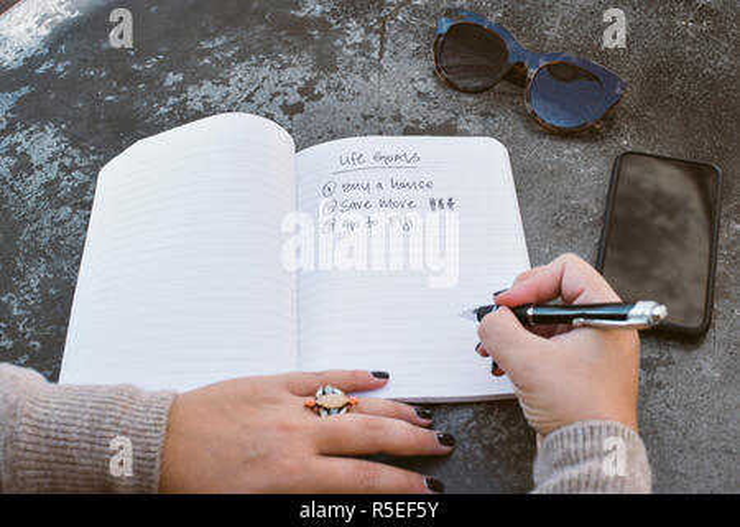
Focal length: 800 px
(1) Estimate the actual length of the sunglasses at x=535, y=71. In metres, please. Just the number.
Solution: 0.15
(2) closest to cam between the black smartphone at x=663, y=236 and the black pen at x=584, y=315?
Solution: black pen
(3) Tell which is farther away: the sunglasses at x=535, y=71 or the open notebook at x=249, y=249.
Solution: sunglasses
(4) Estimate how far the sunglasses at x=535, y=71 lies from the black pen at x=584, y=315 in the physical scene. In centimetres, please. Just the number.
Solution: 24
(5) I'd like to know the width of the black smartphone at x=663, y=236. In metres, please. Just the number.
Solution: 0.08
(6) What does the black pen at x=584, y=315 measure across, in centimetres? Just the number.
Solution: 1
